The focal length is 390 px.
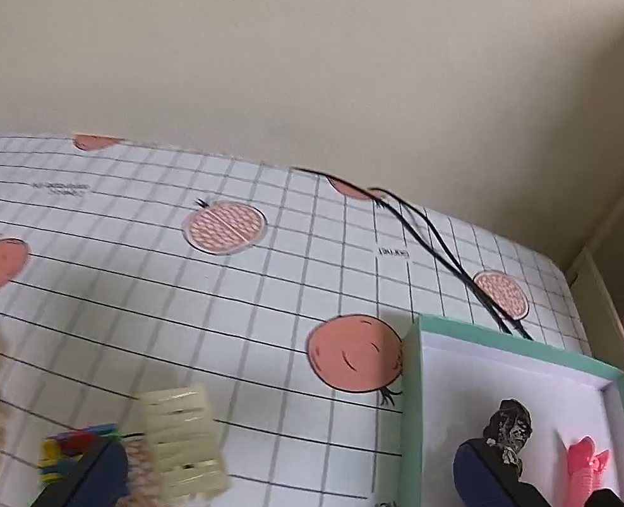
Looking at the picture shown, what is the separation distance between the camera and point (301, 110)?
0.43m

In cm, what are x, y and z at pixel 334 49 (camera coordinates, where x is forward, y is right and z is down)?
(38.2, 2.7, -22.4)

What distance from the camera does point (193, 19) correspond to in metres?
0.37

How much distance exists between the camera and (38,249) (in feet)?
0.84

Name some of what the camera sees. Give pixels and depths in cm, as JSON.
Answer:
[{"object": "coloured clips", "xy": [67, 449], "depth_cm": 13.3}, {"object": "tray", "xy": [407, 464], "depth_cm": 19.1}]

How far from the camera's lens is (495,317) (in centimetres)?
31.4

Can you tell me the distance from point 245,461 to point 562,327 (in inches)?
13.25

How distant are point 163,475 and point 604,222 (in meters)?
0.58

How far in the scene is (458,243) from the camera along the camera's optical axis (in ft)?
1.25

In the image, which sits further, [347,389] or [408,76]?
[408,76]

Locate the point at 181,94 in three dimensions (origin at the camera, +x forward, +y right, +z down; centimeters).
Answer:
(42.8, -15.2, -20.0)

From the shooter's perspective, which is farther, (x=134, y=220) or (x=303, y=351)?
(x=134, y=220)

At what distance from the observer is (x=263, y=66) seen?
40.2cm

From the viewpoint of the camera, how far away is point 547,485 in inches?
7.85

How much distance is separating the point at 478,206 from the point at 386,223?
180 mm

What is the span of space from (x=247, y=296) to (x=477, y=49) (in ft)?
1.16

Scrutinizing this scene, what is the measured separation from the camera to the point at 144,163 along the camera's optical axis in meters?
0.36

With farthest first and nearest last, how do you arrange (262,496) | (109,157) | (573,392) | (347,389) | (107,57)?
1. (107,57)
2. (109,157)
3. (573,392)
4. (347,389)
5. (262,496)
